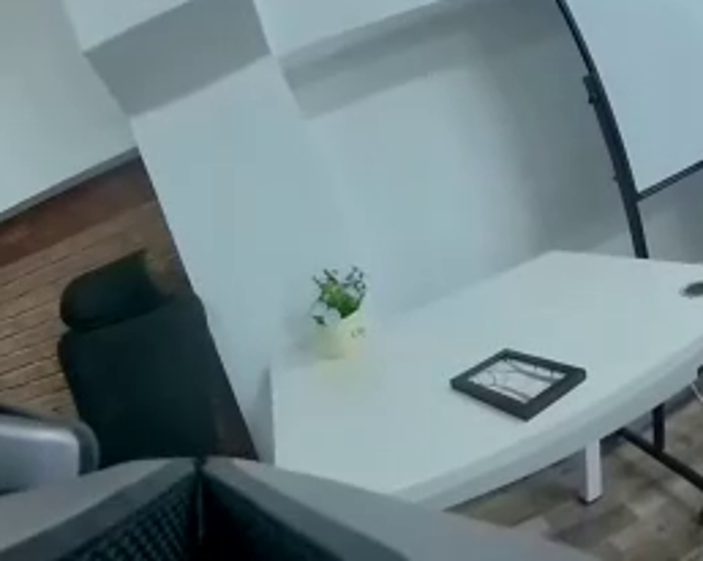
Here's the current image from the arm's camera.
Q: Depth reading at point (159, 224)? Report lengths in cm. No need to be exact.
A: Around 112 centimeters.
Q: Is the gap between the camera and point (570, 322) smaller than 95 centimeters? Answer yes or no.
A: Yes.
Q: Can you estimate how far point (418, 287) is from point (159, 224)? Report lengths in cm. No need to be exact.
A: Around 80 centimeters, point to point.
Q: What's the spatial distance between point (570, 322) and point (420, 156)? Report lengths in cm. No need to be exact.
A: Around 69 centimeters, point to point.
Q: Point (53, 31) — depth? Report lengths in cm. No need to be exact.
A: Roughly 85 centimeters.
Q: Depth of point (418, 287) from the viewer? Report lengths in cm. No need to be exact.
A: 126 centimeters or so.
